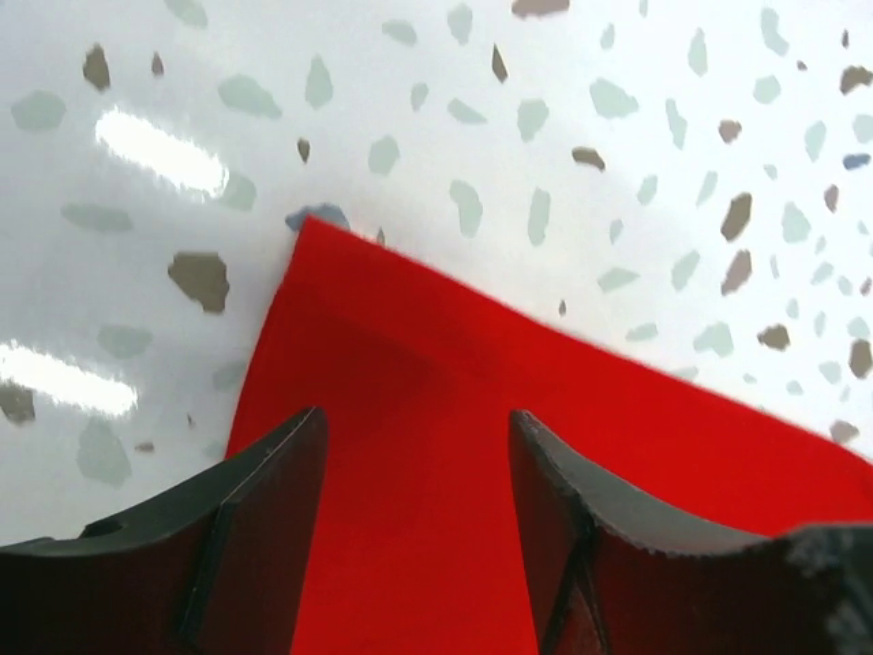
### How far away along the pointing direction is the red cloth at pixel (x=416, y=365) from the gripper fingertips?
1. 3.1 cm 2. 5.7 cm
1.

